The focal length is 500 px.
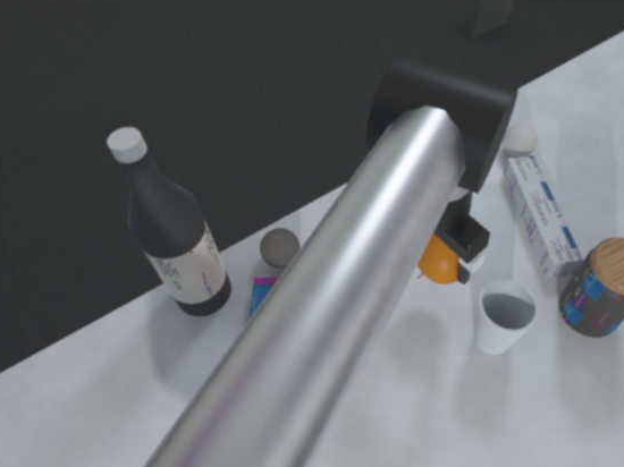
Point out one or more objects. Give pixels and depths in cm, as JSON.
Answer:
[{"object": "ball", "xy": [279, 247], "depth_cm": 69.6}, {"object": "jar", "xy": [608, 287], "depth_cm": 54.9}, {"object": "box", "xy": [541, 218], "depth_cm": 70.5}, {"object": "bottle", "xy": [170, 229], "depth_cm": 54.9}]

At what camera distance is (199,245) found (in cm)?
59.4

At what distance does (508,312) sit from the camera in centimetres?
62.9

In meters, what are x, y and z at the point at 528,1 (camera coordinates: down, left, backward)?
(-1.079, -1.006, -2.215)

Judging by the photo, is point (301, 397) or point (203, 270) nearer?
point (301, 397)

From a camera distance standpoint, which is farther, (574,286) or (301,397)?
(574,286)

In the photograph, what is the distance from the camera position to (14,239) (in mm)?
1651

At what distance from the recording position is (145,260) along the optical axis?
1.568 meters

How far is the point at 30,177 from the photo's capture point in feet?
5.899

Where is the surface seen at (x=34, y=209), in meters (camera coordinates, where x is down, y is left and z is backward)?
(-0.082, 0.891, -1.716)

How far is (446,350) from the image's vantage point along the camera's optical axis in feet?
2.127

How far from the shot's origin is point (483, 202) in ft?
2.546

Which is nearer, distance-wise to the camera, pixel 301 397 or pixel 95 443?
pixel 301 397

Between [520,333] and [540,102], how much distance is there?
1.710 ft

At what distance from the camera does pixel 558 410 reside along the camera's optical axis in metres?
0.594

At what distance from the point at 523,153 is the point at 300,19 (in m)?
1.715

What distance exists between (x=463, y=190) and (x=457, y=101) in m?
0.102

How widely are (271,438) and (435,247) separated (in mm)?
421
